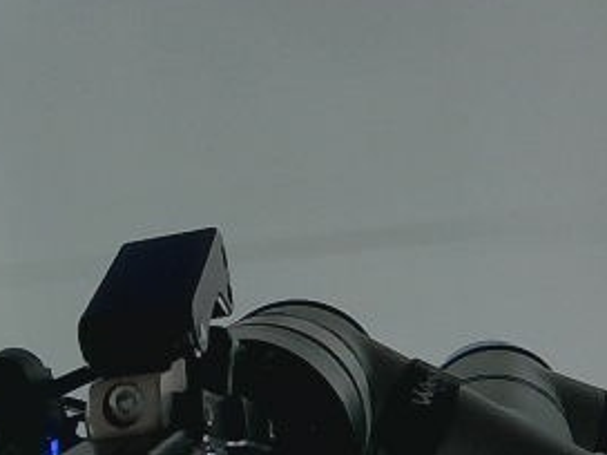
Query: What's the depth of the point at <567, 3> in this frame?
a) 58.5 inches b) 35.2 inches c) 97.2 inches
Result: c
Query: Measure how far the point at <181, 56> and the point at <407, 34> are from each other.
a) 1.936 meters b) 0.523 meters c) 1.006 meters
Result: b
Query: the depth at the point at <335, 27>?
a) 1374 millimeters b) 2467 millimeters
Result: b
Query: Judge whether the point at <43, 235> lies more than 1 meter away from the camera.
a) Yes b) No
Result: a
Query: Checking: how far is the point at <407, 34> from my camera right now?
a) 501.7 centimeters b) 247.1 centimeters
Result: b
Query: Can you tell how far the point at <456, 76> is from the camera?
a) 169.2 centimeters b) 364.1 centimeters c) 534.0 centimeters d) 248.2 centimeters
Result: d
